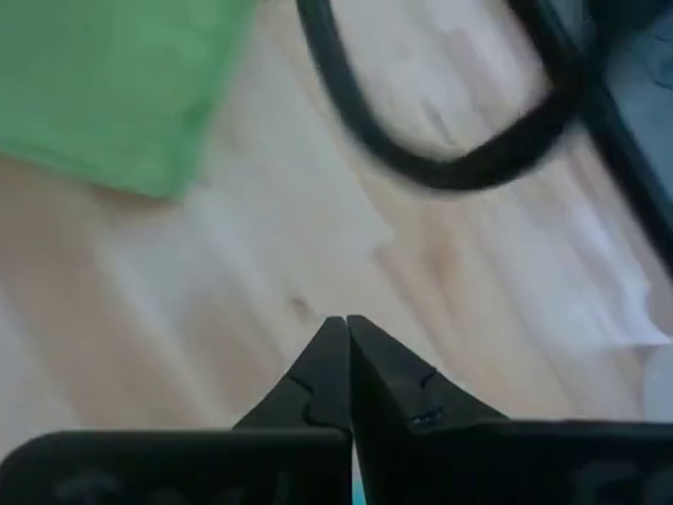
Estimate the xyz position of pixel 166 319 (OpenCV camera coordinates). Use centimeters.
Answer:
(-7.2, 2.8, 18.8)

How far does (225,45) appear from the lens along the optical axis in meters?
0.235

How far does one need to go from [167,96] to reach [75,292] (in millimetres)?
101

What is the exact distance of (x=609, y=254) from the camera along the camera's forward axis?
36.1 cm

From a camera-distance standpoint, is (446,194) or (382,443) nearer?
(382,443)

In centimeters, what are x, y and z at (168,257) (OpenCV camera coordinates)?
(-7.4, 0.2, 19.5)

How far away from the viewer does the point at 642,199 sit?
39.2 cm

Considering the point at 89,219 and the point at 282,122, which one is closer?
the point at 89,219

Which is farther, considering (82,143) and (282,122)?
(282,122)

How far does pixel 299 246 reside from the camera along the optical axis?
229mm

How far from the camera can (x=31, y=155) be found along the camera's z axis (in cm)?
17.6

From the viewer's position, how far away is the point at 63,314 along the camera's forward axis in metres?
0.169

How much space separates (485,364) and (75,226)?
0.747 ft

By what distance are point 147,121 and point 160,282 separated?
7.6 centimetres

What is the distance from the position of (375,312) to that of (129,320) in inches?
4.78

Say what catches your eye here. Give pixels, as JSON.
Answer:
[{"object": "black cable", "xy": [454, 171]}]

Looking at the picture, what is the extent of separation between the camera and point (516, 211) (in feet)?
1.049

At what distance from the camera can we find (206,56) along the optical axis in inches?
8.95
